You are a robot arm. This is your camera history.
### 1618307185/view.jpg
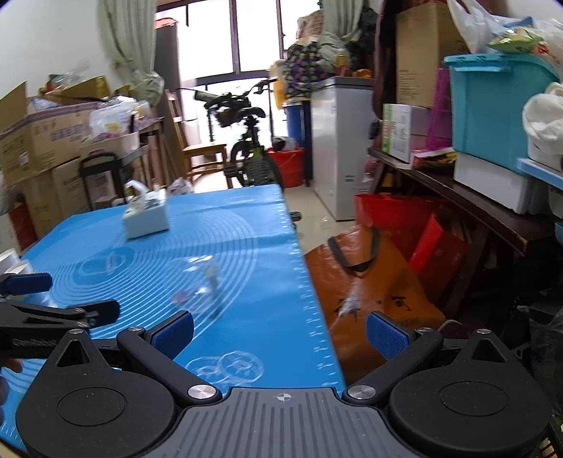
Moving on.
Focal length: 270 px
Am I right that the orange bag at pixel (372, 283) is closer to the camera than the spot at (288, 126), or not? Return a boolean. true
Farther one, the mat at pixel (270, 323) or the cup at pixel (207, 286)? the cup
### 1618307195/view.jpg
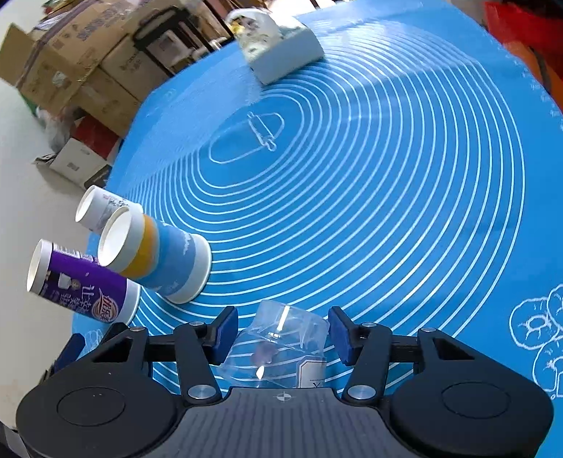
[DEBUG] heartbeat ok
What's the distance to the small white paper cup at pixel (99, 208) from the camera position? 27.3 cm
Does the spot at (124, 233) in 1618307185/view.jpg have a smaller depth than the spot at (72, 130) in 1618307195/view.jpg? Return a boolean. true
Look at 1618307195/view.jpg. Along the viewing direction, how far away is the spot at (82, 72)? 52.0 cm
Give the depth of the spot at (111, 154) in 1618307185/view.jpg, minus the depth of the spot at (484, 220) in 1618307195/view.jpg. 68.9 cm
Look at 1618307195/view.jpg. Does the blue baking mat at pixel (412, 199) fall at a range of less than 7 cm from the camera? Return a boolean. false
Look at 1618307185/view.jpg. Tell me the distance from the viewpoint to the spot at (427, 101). 76.2 cm
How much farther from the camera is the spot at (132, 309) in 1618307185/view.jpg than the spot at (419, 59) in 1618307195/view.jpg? 6.2 cm
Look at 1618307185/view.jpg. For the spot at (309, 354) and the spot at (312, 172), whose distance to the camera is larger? the spot at (312, 172)
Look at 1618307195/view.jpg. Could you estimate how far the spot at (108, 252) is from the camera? 17.9 cm
